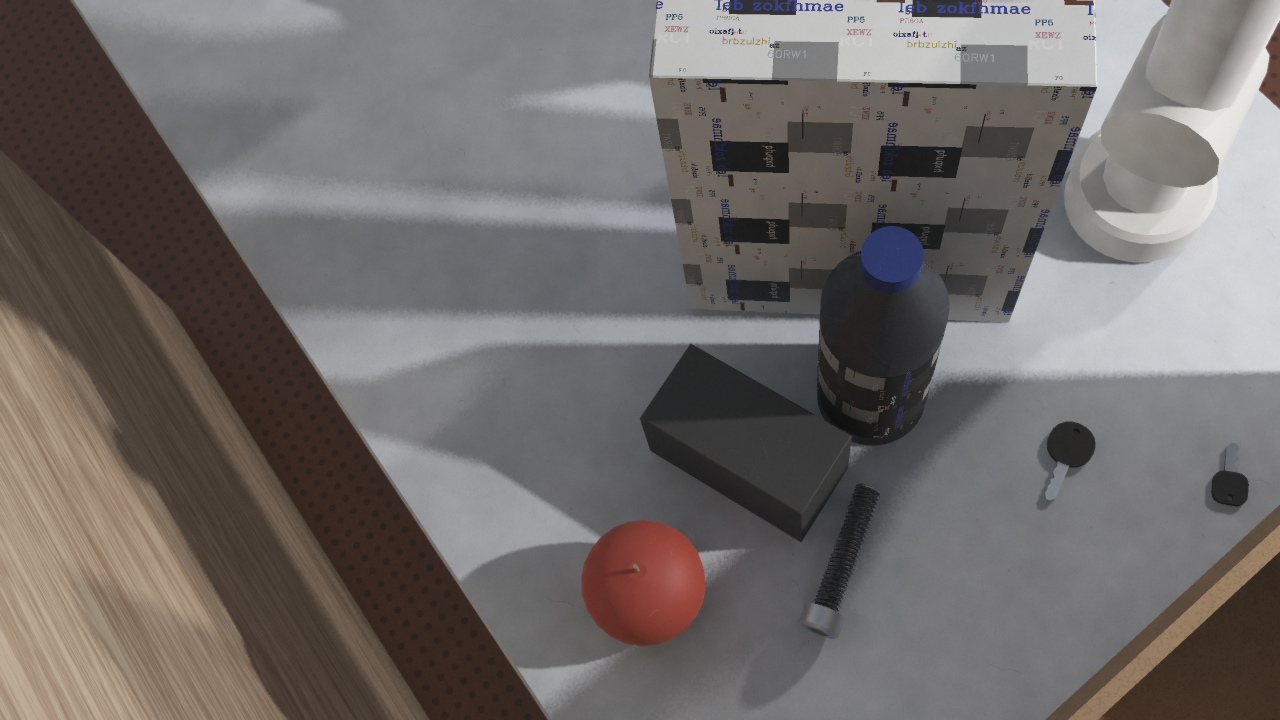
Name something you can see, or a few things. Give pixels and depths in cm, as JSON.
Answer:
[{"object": "key", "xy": [1230, 481], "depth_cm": 81.3}, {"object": "bolt", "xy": [840, 566], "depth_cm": 80.4}]

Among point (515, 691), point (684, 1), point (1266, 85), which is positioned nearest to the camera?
point (684, 1)

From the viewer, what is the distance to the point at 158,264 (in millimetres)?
1684

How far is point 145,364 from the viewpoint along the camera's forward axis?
4.183 feet

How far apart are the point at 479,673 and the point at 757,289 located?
759 millimetres

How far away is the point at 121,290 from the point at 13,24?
2.097 feet

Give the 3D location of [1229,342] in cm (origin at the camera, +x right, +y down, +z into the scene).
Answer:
(36.0, -1.1, 84.6)

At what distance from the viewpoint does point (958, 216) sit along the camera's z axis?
0.738m

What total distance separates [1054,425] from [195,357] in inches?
41.94

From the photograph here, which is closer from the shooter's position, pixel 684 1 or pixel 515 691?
pixel 684 1

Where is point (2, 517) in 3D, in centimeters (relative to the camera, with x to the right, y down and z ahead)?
(-31.1, 7.7, 67.5)

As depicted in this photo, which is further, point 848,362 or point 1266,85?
point 1266,85

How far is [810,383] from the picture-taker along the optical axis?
0.865 meters

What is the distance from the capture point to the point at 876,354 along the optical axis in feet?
2.336

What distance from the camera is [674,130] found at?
680 mm

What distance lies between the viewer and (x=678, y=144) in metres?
0.693

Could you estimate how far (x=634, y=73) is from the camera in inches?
37.77

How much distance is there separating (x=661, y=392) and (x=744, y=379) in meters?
0.049
